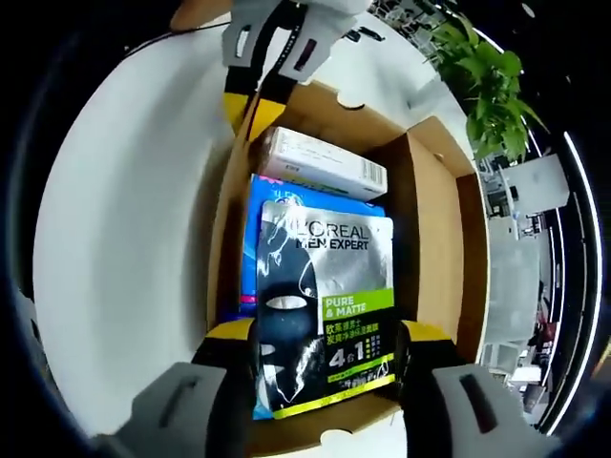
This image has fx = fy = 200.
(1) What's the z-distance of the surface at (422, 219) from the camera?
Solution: ~17.5 cm.
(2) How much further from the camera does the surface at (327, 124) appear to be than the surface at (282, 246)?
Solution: ~5.4 cm.
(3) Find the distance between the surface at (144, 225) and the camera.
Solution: ~13.3 cm.
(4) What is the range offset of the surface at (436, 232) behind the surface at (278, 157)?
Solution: ~4.8 cm.
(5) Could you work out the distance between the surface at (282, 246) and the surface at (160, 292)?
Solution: ~12.3 cm.
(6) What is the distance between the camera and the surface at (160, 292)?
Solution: ~13.3 cm.
